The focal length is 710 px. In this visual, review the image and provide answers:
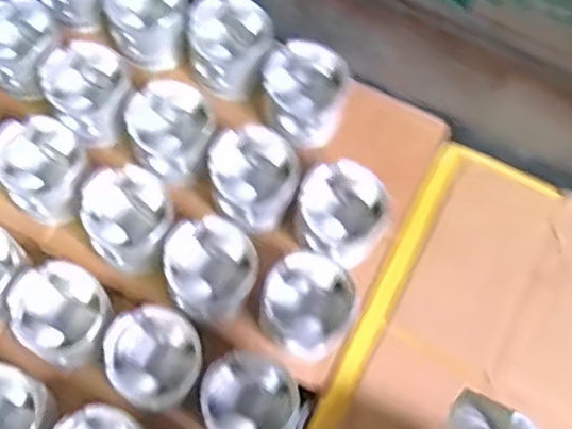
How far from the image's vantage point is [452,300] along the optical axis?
0.796 m

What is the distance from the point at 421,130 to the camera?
0.849m

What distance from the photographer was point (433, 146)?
0.845 meters

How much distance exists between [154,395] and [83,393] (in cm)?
9.5

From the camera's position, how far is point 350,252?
0.758m

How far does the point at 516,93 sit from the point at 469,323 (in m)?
0.253

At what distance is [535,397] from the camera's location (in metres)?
0.776

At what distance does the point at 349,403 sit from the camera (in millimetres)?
741

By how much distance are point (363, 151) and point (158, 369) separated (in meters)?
0.334

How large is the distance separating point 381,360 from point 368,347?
0.019 m

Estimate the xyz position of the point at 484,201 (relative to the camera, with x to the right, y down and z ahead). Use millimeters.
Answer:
(229, -15, 838)

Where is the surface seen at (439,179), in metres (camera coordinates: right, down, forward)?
(0.177, -0.041, 0.837)

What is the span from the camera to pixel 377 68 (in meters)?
0.857

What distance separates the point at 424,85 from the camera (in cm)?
85.1

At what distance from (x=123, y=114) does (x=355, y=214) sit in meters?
0.267

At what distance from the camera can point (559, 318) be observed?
80.8 cm

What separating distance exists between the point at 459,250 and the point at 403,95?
7.68 inches

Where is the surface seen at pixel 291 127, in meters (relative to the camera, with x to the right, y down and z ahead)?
(0.006, -0.098, 0.802)

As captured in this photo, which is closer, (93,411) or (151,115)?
(93,411)
